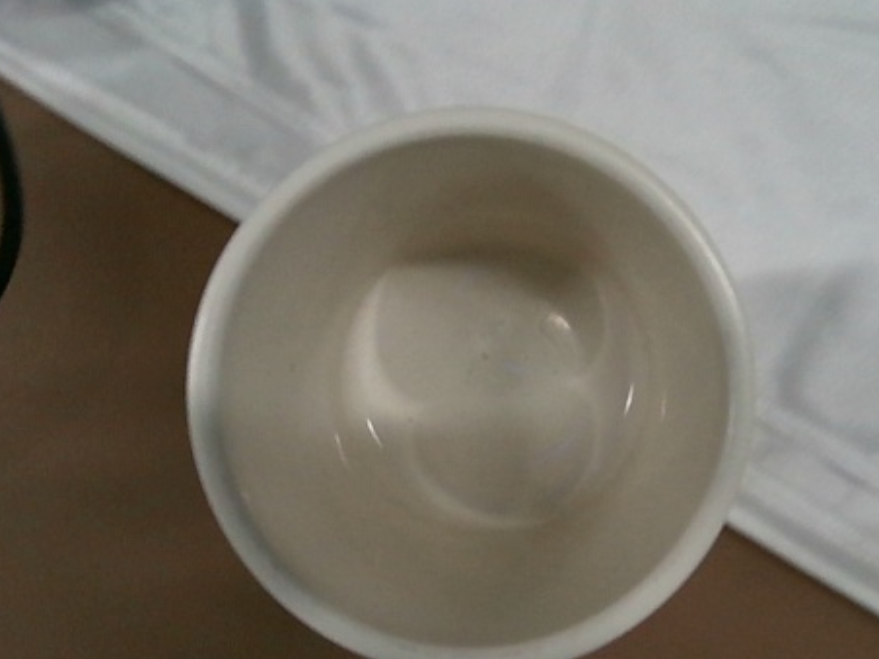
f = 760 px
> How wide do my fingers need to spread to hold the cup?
90 mm
